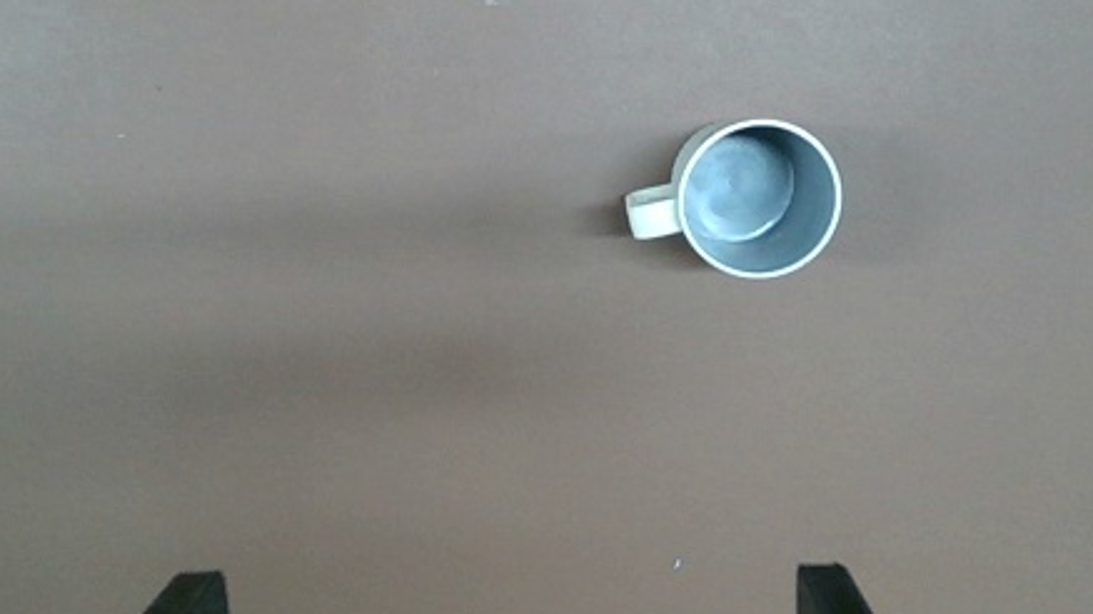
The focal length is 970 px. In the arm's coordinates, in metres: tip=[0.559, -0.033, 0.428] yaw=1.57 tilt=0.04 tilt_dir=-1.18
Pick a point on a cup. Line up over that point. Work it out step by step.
Cup: at (754, 190)
Spot straight below the gripper: (584, 233)
Error right in the image ≈ 0.104 m
Error up in the image ≈ 0.025 m
Image right, in the arm's axes = (cos(yaw), sin(yaw)) = (cos(1.57), sin(1.57)) = (0.001, 1.000)
Image up, in the arm's axes = (-sin(yaw), cos(yaw)) = (-1.000, 0.001)
Move = error right · image right + error up · image up = 0.104 · (0.001, 1.000) + 0.025 · (-1.000, 0.001) = (-0.025, 0.104) m
Target = tip + move = (0.559, -0.033) + (-0.025, 0.104) = (0.534, 0.071) m
Distance to move = √((-0.025)² + 0.104²) = 0.107 m
Lined up to begin with (within 0.02 m)? 0.107 ≥ 0.02, so no
